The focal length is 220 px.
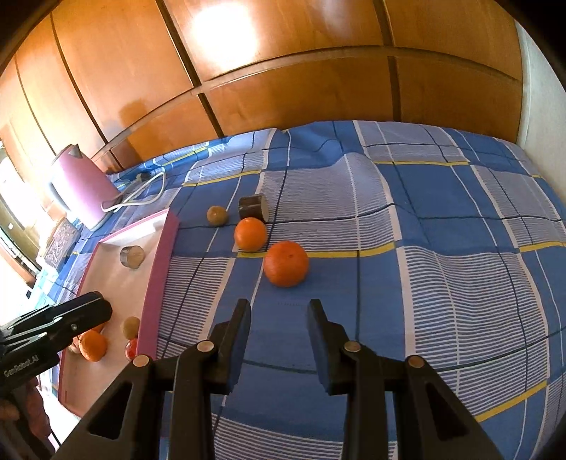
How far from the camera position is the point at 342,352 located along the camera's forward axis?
7.0cm

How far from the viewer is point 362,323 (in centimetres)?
15.1

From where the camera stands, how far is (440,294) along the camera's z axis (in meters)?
0.132

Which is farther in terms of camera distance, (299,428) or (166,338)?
(166,338)

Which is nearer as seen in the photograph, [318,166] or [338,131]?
[318,166]

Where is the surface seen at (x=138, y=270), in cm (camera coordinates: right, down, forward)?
(-19.9, 3.3, 26.2)

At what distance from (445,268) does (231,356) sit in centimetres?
18.3

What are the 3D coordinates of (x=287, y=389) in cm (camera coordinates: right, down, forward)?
(0.6, 10.3, 13.4)

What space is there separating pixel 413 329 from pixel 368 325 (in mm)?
37

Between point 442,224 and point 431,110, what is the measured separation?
0.312 meters

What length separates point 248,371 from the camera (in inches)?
5.87

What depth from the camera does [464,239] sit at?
0.163 m

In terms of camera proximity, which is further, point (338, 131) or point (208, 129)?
point (208, 129)

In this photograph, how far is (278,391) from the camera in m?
0.134

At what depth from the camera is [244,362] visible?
0.509ft

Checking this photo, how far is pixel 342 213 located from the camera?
0.758 ft

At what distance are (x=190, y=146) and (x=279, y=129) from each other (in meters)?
0.222

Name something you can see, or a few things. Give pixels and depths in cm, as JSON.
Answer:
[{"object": "brown kiwi", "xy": [216, 216], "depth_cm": 26.5}, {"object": "tray", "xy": [159, 269], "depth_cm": 22.7}]
